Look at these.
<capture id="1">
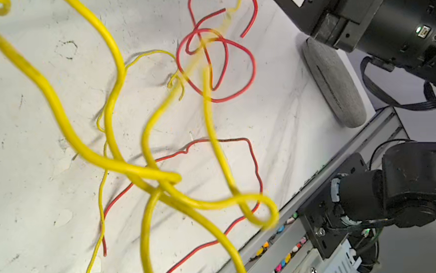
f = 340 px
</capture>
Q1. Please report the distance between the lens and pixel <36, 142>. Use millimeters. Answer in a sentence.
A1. The camera sees pixel <36, 142> at a depth of 276 mm.

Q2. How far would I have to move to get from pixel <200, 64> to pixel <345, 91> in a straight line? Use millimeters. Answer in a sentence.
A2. A straight line from pixel <200, 64> to pixel <345, 91> would be 279 mm long.

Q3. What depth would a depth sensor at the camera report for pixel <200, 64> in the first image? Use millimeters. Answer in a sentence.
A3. Pixel <200, 64> in the first image lies at roughly 440 mm from the camera.

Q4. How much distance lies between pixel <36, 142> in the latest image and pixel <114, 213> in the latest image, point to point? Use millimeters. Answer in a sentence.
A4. Pixel <36, 142> in the latest image and pixel <114, 213> in the latest image sit about 95 mm from each other.

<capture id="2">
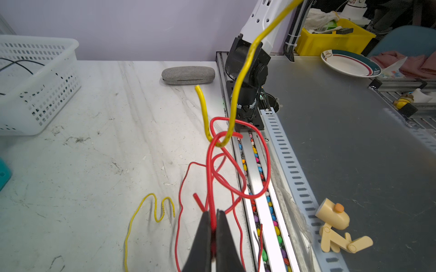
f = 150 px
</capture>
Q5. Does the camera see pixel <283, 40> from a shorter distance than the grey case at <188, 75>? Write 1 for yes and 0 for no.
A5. 0

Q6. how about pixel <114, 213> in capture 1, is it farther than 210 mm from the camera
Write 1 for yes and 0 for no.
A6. 1

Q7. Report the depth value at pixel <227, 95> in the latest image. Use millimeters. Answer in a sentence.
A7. Pixel <227, 95> in the latest image has a depth from the camera of 457 mm.

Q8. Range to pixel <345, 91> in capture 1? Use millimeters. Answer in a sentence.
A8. Pixel <345, 91> in capture 1 has a depth from the camera of 602 mm.

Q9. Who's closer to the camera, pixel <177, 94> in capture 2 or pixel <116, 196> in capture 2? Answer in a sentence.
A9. Of pixel <177, 94> in capture 2 and pixel <116, 196> in capture 2, nearest the camera position is pixel <116, 196> in capture 2.

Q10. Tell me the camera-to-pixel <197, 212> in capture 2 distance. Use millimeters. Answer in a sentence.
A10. Seen from the camera, pixel <197, 212> in capture 2 lies at a depth of 253 mm.

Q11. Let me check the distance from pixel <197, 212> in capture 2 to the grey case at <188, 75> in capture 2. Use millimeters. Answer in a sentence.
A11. The grey case at <188, 75> in capture 2 lies at a distance from pixel <197, 212> in capture 2 of about 357 mm.

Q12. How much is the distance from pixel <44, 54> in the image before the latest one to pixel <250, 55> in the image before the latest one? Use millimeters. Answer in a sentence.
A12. The Euclidean distance from pixel <44, 54> in the image before the latest one to pixel <250, 55> in the image before the latest one measures 305 mm.

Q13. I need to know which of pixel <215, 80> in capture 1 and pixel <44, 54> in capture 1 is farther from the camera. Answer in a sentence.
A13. Ranking pixel <215, 80> in capture 1 and pixel <44, 54> in capture 1 by depth, the farther comes out as pixel <215, 80> in capture 1.

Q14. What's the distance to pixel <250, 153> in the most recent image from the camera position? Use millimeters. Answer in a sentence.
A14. Pixel <250, 153> in the most recent image appears at a camera distance of 334 mm.

